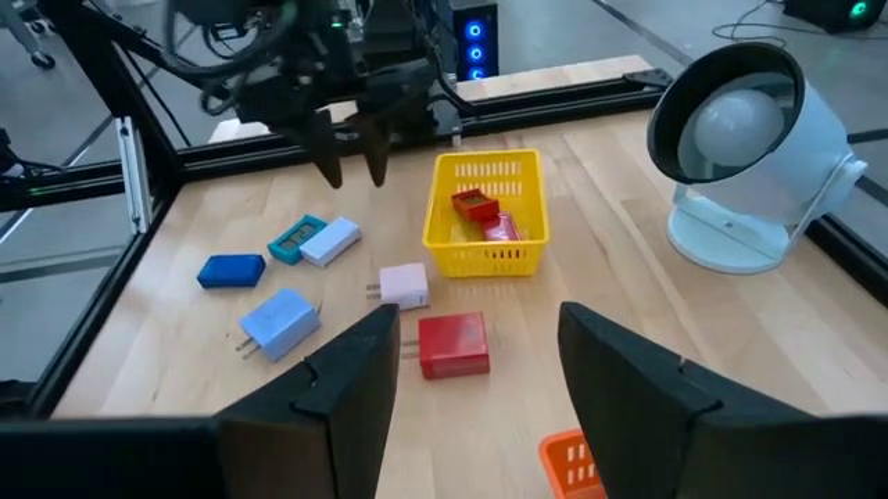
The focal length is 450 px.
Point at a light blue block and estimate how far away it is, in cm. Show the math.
Location: (279, 325)
Opposite edges: (257, 341), (307, 300)
Size in the image = √((307 - 257)² + (341 - 300)²) = 65 px
Real size ≈ 5.4 cm
Distance from the camera = focal length · real size / size in the image = 450 · 5.4 / 65 = 37.4 cm
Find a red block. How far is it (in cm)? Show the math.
Location: (451, 333)
Opposite edges: (419, 350), (486, 342)
Size in the image = √((486 - 419)² + (350 - 342)²) = 67 px
Real size ≈ 5.4 cm
Distance from the camera = focal length · real size / size in the image = 450 · 5.4 / 67 = 36.3 cm
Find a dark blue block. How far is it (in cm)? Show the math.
Location: (232, 270)
Opposite edges: (200, 272), (264, 269)
Size in the image = √((264 - 200)² + (272 - 269)²) = 64 px
Real size ≈ 6.7 cm
Distance from the camera = focal length · real size / size in the image = 450 · 6.7 / 64 = 47.1 cm
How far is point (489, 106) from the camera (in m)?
0.671
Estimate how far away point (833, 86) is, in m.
2.322
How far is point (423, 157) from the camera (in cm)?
61.8
